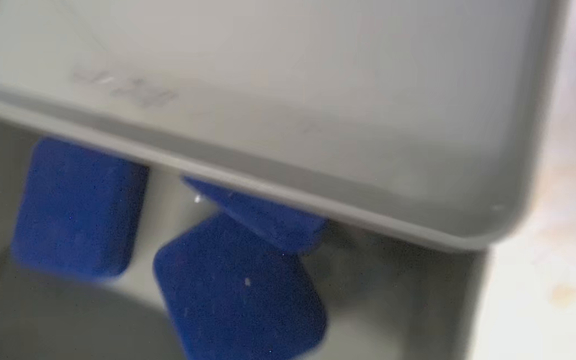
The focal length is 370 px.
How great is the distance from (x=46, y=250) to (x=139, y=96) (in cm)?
8.1

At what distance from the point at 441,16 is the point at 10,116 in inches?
5.57

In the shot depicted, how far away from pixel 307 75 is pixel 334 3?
2.2cm

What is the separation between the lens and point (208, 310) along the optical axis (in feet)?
0.45

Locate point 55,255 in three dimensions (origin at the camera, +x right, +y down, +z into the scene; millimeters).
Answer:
(-99, 30, 141)

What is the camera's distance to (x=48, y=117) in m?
0.11

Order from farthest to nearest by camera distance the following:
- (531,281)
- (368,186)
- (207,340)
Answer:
1. (531,281)
2. (207,340)
3. (368,186)

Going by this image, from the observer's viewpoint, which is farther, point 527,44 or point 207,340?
point 207,340

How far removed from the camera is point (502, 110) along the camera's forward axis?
0.345 ft

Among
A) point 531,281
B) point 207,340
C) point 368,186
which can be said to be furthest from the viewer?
point 531,281

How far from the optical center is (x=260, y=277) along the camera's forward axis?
139 millimetres

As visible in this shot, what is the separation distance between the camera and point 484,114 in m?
0.10

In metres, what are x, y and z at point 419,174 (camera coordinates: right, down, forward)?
(0.031, -0.001, 0.103)

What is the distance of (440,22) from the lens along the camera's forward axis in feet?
0.37

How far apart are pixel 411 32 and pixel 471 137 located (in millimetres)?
31

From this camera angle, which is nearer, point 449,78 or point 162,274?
point 449,78

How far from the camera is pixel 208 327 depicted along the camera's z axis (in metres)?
0.14

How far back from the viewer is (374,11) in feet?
0.37

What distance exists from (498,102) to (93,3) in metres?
0.13

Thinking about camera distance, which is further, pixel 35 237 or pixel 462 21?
pixel 35 237

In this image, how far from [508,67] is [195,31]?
87 mm

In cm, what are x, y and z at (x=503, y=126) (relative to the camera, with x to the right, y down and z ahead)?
(5.0, -1.2, 10.4)

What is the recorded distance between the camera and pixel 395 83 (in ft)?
0.36
